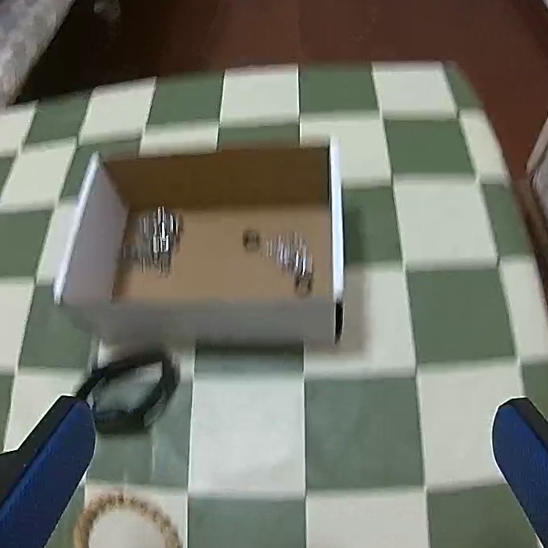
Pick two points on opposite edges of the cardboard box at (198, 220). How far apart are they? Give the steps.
Physical size ≈ 13.4 cm
Opposite edges: (198, 153), (198, 340)
Apparent size = 340 - 153 = 187 px
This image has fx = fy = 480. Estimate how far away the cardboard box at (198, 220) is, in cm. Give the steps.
Distance from the camera = focal length × physical size / apparent size = 480 × 13.4 / 187 = 34.4 cm
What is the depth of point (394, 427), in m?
0.296
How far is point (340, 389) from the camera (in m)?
0.312
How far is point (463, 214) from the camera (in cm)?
37.2
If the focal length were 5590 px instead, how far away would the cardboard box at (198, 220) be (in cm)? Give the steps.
Distance from the camera = focal length × physical size / apparent size = 5590 × 13.4 / 187 = 400.6 cm
